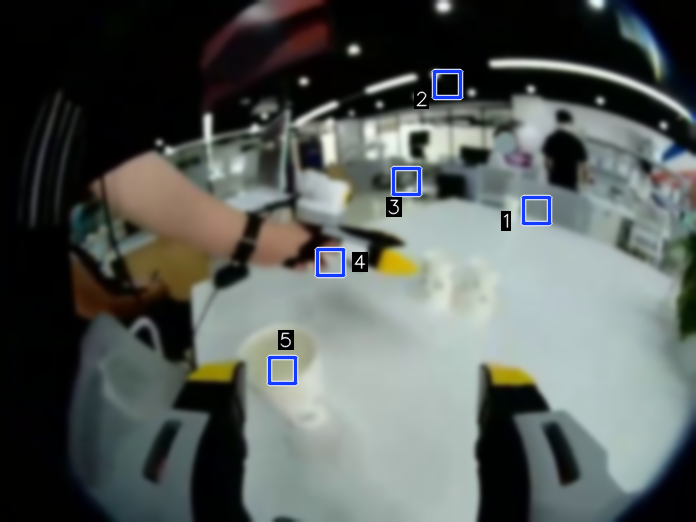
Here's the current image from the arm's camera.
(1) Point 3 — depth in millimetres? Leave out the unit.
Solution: 4682
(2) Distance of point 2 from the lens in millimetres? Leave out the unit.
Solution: 3331
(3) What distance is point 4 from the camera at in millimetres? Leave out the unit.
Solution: 553
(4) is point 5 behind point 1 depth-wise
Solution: No.
